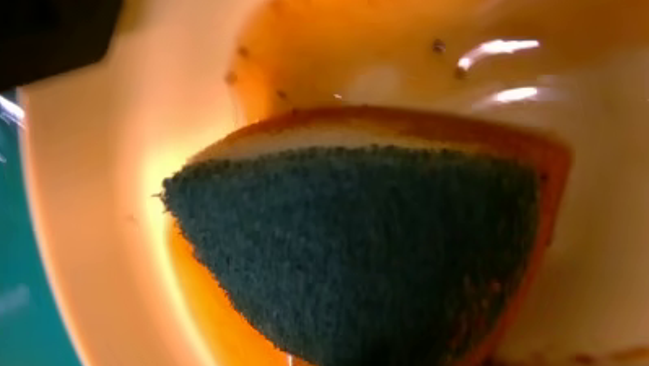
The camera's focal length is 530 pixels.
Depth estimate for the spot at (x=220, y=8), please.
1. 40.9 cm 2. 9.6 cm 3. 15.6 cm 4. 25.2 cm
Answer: 2
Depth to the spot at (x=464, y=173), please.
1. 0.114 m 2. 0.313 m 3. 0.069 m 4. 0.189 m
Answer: 3
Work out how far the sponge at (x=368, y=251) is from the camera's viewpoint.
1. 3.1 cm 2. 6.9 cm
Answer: 2
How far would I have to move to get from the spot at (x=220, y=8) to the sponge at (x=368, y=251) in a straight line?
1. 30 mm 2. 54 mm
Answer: 2
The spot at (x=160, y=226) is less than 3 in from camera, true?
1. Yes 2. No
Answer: 2
